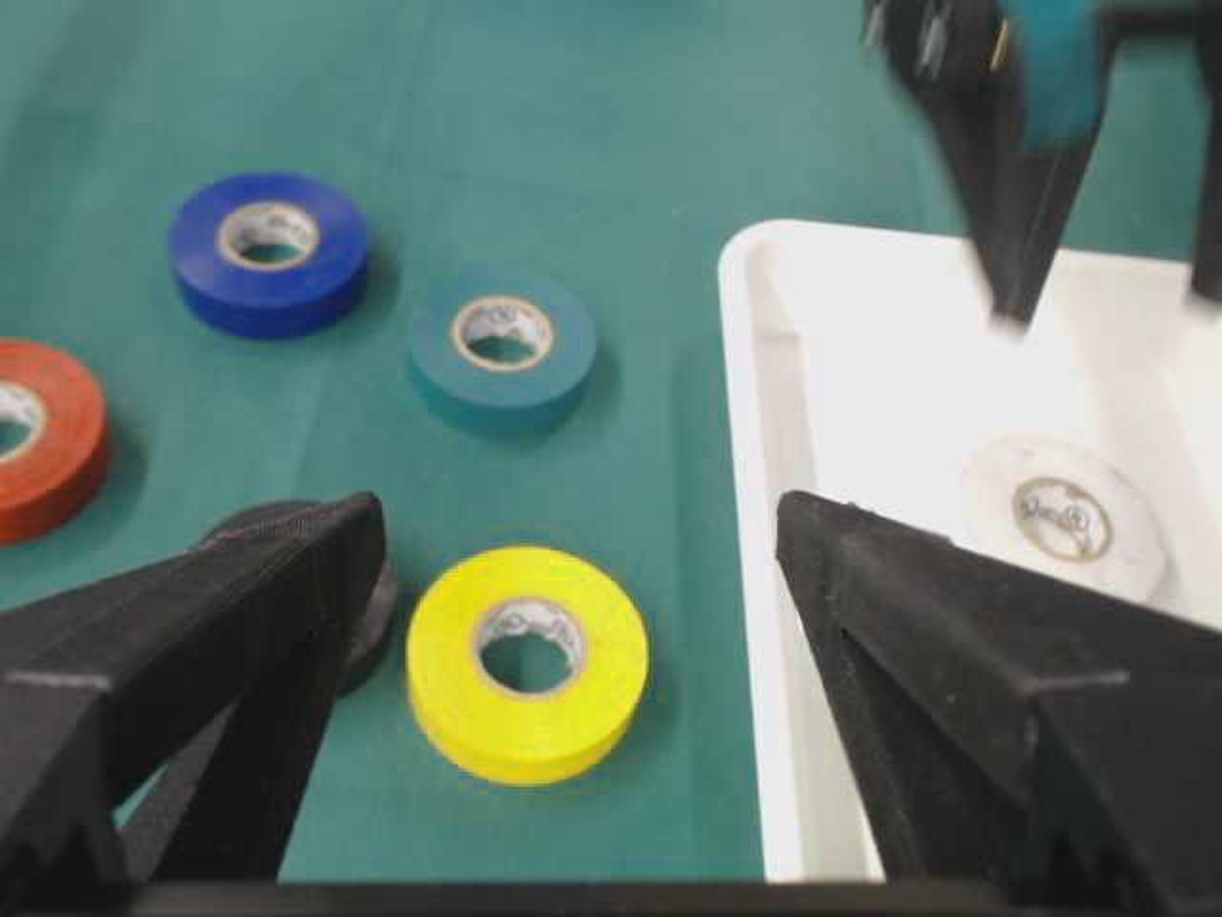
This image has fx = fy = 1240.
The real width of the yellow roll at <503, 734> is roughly 73 mm.
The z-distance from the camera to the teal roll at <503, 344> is 479 mm.
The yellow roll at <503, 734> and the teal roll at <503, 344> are 172 mm apart.
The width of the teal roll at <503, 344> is 67 mm.
